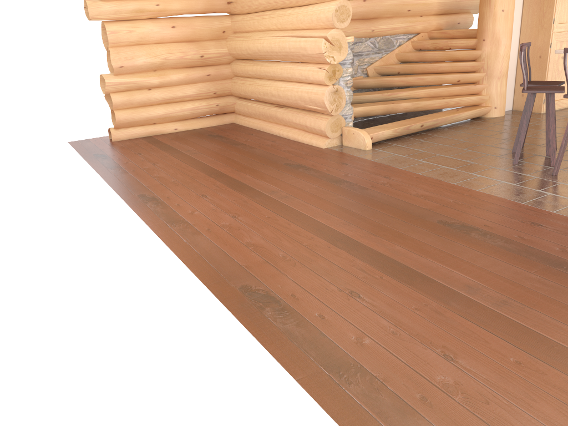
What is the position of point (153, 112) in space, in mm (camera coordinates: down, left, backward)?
(-1790, 2335, -8794)

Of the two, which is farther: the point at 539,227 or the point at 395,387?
the point at 539,227

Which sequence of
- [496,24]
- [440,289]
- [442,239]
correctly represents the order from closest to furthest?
[440,289]
[442,239]
[496,24]

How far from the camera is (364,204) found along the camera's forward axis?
4.85 metres

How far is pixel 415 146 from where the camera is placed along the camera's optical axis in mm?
6953

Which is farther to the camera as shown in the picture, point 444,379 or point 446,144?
point 446,144

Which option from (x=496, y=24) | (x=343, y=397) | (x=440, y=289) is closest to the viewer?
(x=343, y=397)

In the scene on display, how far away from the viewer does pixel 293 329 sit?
2.93m

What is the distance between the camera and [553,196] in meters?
4.73

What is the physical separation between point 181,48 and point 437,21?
4718 millimetres

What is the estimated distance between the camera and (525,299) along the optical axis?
3.08m

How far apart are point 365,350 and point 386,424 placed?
1.75 feet

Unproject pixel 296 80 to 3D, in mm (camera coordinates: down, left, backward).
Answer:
(-2022, -191, -7519)

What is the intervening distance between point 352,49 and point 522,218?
5.15 meters

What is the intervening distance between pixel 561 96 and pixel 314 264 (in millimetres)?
7350

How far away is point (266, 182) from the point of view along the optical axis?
576cm

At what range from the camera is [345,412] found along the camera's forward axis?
7.47 ft

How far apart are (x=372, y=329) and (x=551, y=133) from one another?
157 inches

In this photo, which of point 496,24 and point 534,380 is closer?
point 534,380

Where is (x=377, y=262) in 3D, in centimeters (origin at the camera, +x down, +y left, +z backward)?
(37, -70, -368)

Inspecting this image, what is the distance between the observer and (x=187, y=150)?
25.1ft

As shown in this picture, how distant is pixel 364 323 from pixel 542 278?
1.32m

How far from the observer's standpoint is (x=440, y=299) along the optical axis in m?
3.14
